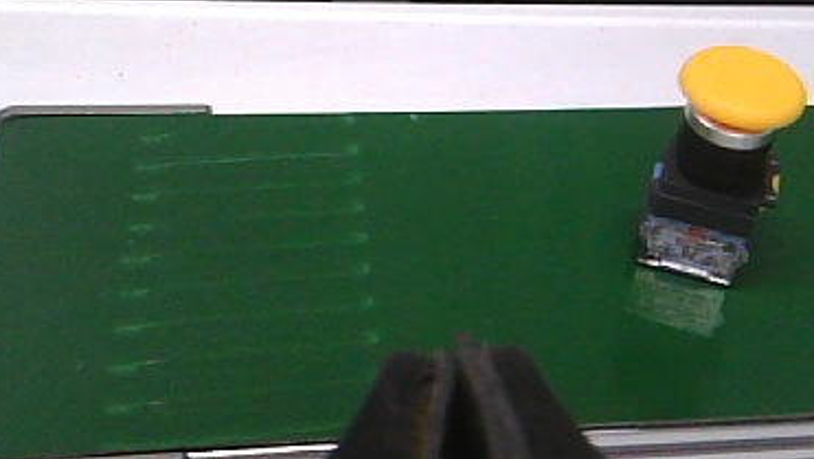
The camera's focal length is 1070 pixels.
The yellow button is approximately 3.7 cm in width.
